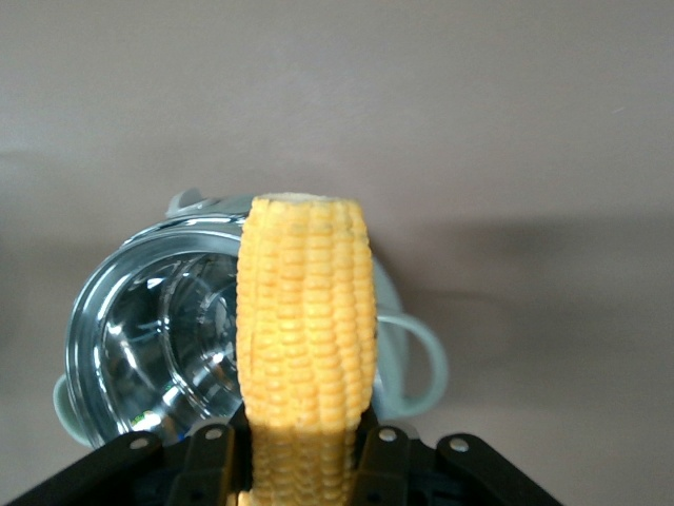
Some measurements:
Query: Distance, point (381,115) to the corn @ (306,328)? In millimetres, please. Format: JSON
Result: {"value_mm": 269}
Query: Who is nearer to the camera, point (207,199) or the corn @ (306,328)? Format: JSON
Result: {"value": "corn @ (306,328)"}
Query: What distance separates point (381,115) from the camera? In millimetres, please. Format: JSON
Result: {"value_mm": 342}
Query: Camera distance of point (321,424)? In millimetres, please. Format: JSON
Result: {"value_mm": 117}
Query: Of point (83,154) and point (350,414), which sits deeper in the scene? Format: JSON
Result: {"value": "point (83,154)"}
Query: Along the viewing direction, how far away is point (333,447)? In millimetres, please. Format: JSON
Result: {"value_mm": 118}
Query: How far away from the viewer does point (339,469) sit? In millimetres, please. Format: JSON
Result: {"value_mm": 119}
